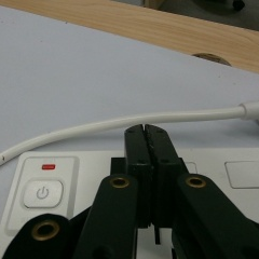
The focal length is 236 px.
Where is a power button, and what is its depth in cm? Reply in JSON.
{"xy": [42, 193], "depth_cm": 10.9}
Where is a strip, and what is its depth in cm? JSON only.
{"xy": [253, 176], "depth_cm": 11.0}
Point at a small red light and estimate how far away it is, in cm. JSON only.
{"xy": [47, 166], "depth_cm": 11.7}
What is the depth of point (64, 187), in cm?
11.1
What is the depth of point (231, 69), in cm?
19.2
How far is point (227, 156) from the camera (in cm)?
11.7
